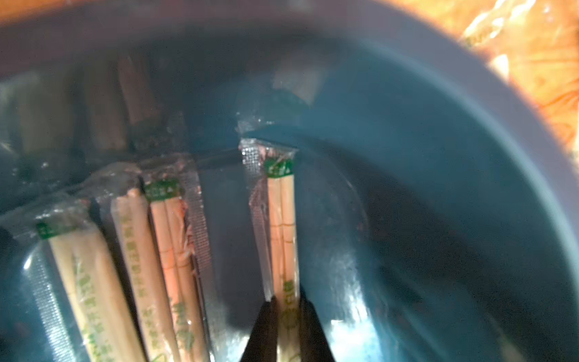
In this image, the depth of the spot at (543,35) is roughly 4 inches.
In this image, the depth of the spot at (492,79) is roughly 4 inches.
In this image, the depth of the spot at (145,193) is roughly 4 inches.
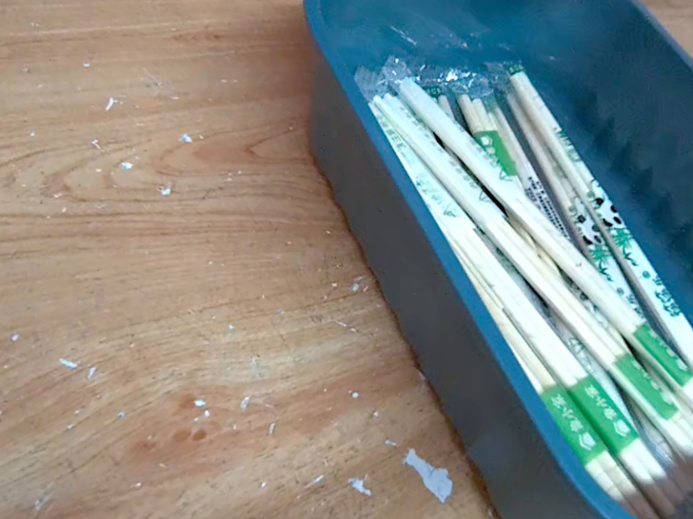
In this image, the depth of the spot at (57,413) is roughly 8 inches.
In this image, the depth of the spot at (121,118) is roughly 11 inches.
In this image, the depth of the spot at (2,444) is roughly 8 inches.
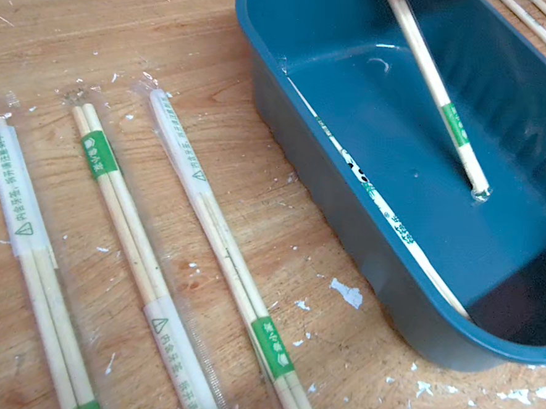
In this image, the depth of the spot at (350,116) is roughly 11 inches.
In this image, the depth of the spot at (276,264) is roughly 9 inches.
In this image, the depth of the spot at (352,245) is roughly 8 inches.
